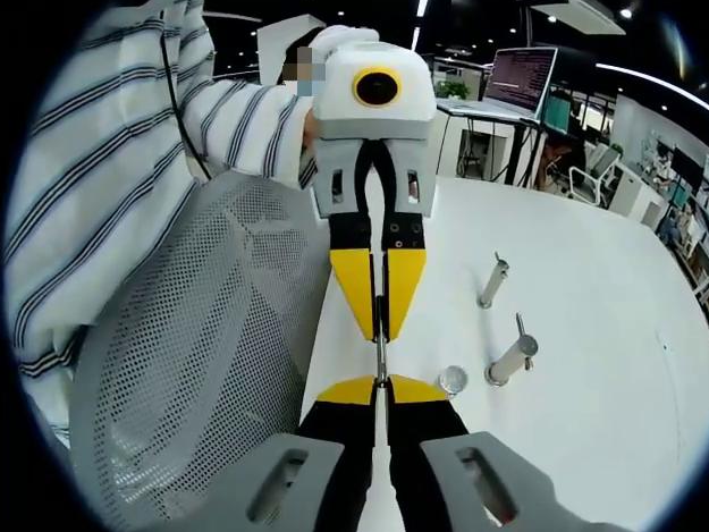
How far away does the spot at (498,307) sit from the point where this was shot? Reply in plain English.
Looks like 9.6 in.

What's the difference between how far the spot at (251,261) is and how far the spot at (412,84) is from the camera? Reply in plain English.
Looks like 5.5 in.

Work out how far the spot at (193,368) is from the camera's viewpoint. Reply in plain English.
Estimated at 6.2 in.

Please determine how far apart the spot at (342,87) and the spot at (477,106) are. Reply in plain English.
I'd say 24.7 in.

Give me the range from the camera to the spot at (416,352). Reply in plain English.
It's about 8.6 in away.

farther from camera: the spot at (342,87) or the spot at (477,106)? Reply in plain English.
It would be the spot at (477,106).

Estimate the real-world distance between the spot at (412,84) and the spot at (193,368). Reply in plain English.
Roughly 10.1 in.

